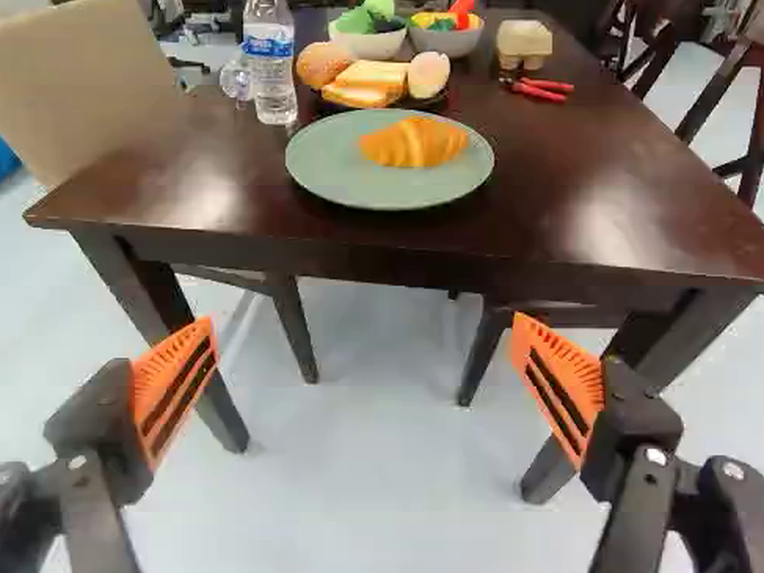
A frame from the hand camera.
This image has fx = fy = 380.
- Check whether the croissant measures more than 0.029 meters from side to side. True or false?
- true
- Depth of the green plate from the viewer? Report lengths in metres.
- ~0.449 meters
- How far away from the viewer does the worktop sit? Report lengths in metres.
- ~0.452 meters
- Could you tell me how long the croissant is in the real world? Report lengths in metres.
- ~0.135 meters
- How far apart are the worktop and the green plate in real space, point to point? Report lengths in metres.
- ~0.322 meters
